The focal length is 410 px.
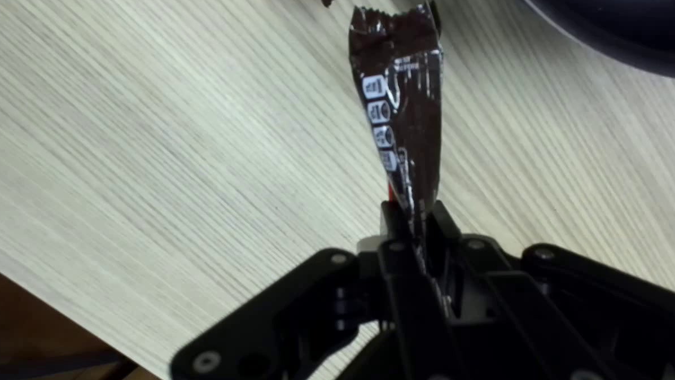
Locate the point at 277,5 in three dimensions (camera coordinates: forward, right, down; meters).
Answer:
(0.203, -0.030, -0.091)

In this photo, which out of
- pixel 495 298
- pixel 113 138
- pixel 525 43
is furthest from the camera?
pixel 113 138

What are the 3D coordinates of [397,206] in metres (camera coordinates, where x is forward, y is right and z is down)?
(0.153, 0.022, 0.006)

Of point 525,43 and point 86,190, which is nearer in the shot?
point 525,43

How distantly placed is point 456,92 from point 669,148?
0.129m

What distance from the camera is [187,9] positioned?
204 mm

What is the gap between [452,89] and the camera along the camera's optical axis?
0.723ft

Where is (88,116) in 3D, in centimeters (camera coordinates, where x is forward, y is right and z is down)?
(22.7, -13.7, -4.0)

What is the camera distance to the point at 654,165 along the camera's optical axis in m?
0.239

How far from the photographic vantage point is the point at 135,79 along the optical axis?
0.716ft

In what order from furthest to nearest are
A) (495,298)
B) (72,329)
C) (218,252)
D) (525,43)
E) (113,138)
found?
(72,329) → (218,252) → (113,138) → (525,43) → (495,298)

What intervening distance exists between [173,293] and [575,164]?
0.266 m

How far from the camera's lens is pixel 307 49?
0.694 feet

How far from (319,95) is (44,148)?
0.160 m

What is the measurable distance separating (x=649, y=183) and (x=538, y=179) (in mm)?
67

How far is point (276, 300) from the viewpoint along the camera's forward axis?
0.103 meters

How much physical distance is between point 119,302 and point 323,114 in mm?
192

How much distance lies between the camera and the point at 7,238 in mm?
260

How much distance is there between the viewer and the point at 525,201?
24.9 cm

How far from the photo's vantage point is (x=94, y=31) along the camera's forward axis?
208mm

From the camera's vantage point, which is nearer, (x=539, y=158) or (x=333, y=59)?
(x=333, y=59)

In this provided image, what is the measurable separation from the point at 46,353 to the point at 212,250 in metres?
1.398

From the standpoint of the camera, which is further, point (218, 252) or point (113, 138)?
point (218, 252)
